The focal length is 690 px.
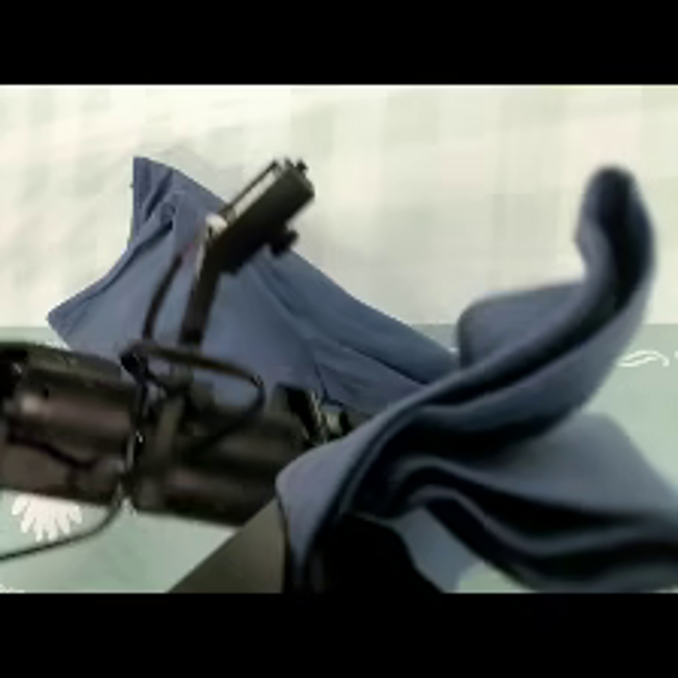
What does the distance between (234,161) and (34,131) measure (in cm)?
26.3

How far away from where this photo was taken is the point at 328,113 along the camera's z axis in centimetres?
48.4

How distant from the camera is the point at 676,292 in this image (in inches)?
14.50

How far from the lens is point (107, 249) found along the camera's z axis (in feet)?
1.980

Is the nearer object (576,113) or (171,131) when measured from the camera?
(576,113)

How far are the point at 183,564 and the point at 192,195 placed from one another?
0.933 ft

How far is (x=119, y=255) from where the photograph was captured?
594 mm

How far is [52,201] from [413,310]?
0.390 metres

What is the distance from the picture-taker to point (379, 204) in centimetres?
46.3

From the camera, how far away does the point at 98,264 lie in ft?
1.999

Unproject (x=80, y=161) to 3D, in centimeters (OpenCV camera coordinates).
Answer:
(-19.5, -19.5, 63.2)

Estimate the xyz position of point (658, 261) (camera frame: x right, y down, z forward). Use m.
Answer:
(0.195, -0.062, 0.373)

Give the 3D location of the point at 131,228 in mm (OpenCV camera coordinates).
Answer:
(-136, -124, 581)

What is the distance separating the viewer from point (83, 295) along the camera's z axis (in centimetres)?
58.2

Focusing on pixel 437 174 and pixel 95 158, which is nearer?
pixel 437 174

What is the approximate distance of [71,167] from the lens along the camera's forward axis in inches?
25.21

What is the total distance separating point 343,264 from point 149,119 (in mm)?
233

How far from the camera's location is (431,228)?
443 mm

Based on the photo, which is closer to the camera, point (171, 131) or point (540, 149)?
point (540, 149)

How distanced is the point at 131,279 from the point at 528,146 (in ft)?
1.027
